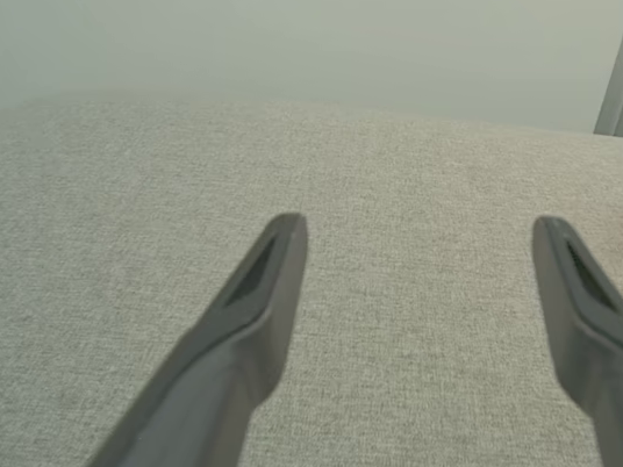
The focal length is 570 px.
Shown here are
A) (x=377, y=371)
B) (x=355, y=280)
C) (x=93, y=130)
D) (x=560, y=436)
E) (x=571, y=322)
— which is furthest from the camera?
(x=93, y=130)

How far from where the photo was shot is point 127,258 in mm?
298

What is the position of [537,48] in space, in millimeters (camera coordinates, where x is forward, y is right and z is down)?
(714, 301, -248)

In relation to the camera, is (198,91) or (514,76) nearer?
(514,76)

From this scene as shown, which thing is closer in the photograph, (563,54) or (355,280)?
(355,280)

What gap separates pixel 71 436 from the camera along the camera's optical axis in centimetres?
22.1

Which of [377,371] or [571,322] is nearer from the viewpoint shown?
[571,322]

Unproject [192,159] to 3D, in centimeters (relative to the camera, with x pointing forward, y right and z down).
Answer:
(38.4, -7.6, -4.9)

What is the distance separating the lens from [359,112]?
0.48 m

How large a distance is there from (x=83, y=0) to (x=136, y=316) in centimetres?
65.4

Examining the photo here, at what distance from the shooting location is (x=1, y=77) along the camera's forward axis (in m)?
0.86

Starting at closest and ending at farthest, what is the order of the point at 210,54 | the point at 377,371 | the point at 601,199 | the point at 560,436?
the point at 560,436
the point at 377,371
the point at 601,199
the point at 210,54

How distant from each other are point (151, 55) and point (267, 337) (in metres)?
0.79

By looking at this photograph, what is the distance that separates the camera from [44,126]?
441 mm

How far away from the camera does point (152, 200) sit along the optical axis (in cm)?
34.2

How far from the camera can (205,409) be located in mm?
74

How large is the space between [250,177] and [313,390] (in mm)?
169

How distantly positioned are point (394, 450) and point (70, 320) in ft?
0.49

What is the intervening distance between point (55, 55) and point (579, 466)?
2.754 ft

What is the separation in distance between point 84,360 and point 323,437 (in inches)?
4.07

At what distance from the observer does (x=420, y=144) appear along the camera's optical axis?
421 millimetres

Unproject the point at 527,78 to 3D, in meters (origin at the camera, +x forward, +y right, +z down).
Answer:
(0.737, 0.295, -0.213)

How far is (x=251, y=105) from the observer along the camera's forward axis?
0.49 meters
